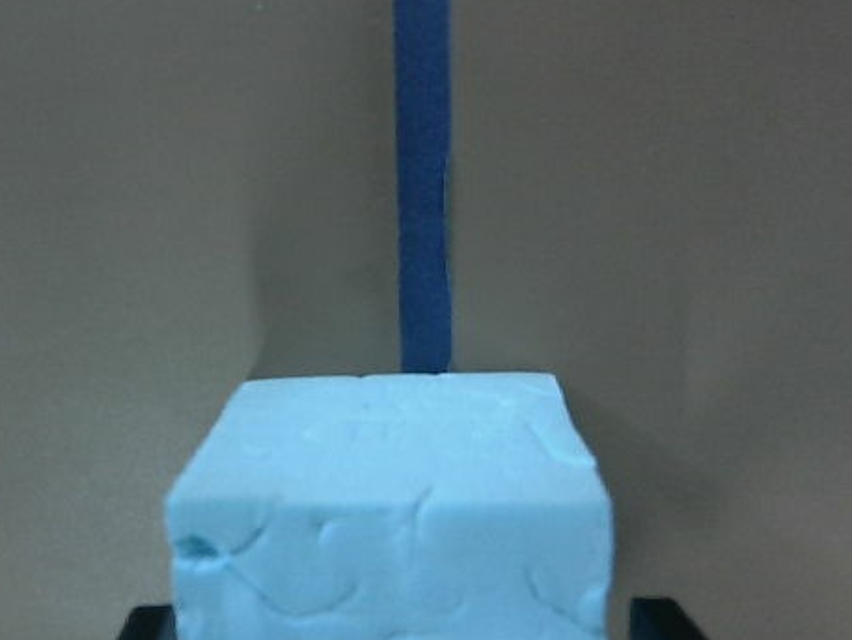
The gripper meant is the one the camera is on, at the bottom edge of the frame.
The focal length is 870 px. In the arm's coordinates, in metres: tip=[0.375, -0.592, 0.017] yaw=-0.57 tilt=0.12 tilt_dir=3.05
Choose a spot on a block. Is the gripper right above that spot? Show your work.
Block: pixel (392, 542)
Going straight down, the gripper lands at: (404, 583)
Gap right in the picture ≈ 0.001 m
Gap up in the picture ≈ 0.037 m
Picture right, in the arm's axes = (cos(yaw), sin(yaw)) = (cos(-0.57), sin(-0.57)) = (0.842, -0.540)
Picture up, in the arm's axes = (-sin(yaw), cos(yaw)) = (0.540, 0.842)
Move = gap right * picture right + gap up * picture up = 0.001 * (0.842, -0.540) + 0.037 * (0.540, 0.842) = (0.021, 0.031) m
Goal = tip + move = (0.375, -0.592) + (0.021, 0.031) = (0.396, -0.561) m
Distance to move = sqrt(0.021^2 + 0.031^2) = 0.037 m
Lined up (within 0.02 m)? 0.037 >= 0.02, so no
